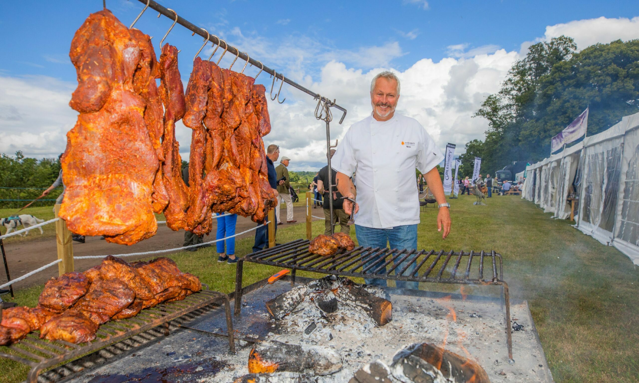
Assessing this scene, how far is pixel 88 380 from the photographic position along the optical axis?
246 centimetres

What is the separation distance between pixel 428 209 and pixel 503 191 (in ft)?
68.9

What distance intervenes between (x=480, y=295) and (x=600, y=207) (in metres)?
7.12

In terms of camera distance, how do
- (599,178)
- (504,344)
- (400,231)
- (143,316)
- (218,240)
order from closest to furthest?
(143,316)
(504,344)
(400,231)
(218,240)
(599,178)

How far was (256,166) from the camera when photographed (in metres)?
3.30

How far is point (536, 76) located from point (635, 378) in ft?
135

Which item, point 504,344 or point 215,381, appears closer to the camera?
point 215,381

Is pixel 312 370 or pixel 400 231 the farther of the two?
pixel 400 231

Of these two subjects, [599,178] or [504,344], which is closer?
[504,344]

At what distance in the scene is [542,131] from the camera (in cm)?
3136

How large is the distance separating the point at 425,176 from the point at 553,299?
293cm

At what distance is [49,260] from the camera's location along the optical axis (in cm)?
745

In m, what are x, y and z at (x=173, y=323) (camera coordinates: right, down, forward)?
(-1.40, 1.27, 3.23)

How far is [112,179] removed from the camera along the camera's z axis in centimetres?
220

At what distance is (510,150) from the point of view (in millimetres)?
43375

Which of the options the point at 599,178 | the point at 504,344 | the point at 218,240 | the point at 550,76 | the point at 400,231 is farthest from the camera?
the point at 550,76

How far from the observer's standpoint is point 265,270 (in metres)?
6.21

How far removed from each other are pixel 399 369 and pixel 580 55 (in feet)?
125

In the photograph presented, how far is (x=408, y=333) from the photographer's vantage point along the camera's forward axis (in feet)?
10.3

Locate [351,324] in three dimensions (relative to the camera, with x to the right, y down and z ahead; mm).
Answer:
(311, 1293, 3254)

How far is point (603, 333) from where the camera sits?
377 centimetres

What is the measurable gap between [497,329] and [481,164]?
7098 cm

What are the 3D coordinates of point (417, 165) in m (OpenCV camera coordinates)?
(1.16, -0.31, 3.97)
